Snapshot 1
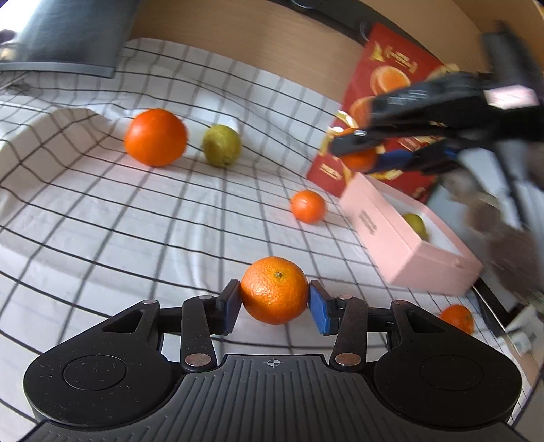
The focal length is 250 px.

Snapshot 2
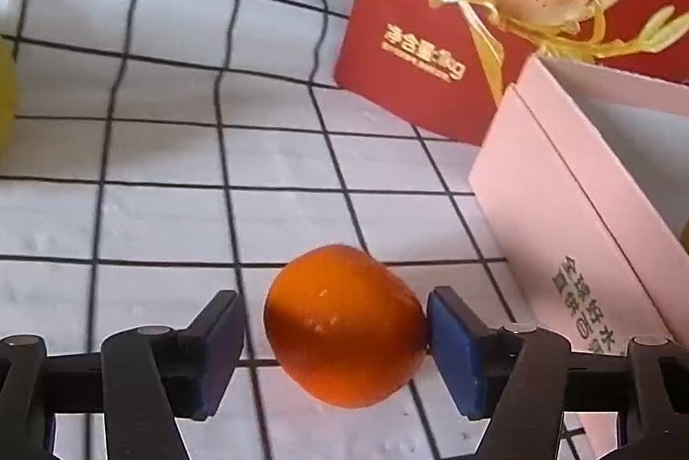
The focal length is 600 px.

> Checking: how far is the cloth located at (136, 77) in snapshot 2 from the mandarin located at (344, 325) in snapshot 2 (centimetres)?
16.5
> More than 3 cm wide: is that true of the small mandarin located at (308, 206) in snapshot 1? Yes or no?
Yes
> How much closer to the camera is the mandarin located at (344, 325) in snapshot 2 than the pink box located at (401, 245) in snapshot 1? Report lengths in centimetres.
14.0
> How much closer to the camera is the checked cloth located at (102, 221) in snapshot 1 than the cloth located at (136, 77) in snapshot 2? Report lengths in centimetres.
7.2
